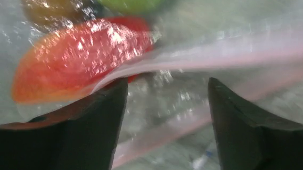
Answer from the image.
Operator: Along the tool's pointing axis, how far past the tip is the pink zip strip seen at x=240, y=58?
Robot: 3.0cm.
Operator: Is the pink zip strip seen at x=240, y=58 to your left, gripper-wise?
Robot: No.
